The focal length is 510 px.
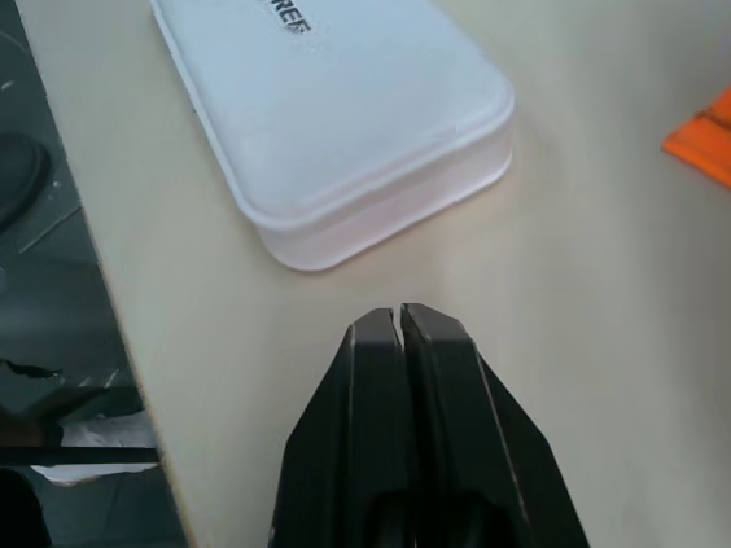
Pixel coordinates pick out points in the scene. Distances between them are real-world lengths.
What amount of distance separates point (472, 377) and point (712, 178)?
11.1 cm

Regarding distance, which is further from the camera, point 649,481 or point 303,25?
point 303,25

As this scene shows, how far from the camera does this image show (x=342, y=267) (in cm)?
14.0

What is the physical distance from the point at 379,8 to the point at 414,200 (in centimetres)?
6.4

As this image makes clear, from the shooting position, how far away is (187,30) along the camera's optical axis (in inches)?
6.57

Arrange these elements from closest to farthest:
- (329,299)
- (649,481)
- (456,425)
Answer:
(456,425) → (649,481) → (329,299)

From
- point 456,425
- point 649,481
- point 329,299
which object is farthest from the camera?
point 329,299

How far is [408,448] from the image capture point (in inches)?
2.40

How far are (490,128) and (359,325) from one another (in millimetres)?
67

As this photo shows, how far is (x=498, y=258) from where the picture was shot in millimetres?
135

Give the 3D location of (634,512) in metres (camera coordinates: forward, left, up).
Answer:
(0.097, -0.052, -0.046)

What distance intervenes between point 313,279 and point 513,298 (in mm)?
53

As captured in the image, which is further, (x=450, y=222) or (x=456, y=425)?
(x=450, y=222)

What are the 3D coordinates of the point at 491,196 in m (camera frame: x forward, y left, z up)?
(0.146, -0.036, 0.022)

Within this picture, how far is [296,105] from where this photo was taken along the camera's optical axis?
13.8 cm

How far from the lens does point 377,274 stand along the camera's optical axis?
138 millimetres

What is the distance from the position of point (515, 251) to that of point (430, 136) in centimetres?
3.9

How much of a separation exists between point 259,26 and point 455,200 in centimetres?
8.3

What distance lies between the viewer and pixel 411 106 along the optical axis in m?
0.128

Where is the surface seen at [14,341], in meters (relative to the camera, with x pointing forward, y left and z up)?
(0.342, 0.237, -0.046)

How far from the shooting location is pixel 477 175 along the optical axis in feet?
0.447

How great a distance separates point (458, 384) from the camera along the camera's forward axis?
2.63 inches

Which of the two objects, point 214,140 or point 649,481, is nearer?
point 649,481
